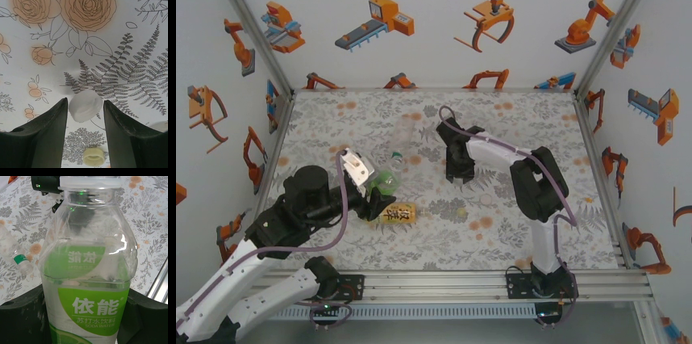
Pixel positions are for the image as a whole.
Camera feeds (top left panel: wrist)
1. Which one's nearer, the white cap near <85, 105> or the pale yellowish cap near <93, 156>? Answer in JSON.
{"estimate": "white cap"}
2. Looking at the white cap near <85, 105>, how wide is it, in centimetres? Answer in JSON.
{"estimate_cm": 4}
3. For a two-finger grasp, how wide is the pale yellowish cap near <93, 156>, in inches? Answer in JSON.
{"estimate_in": 1}
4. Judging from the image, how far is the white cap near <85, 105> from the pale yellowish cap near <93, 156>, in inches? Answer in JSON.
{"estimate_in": 4}
